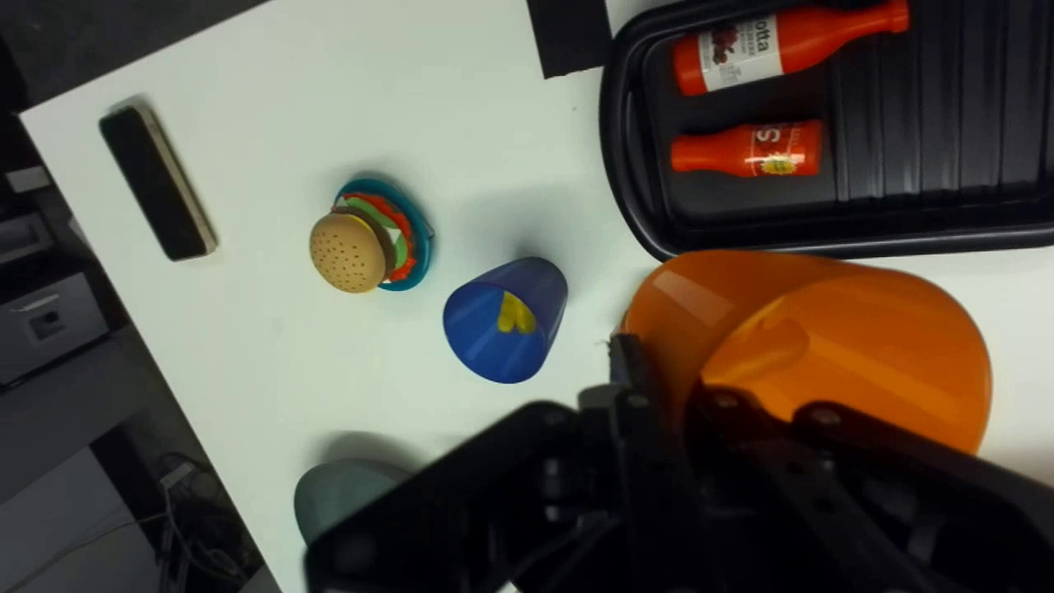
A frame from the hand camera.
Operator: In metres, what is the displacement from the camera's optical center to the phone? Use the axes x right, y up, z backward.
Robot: (-0.365, 0.148, -0.558)
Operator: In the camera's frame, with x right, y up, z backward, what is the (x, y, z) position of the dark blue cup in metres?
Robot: (-0.019, -0.042, -0.439)
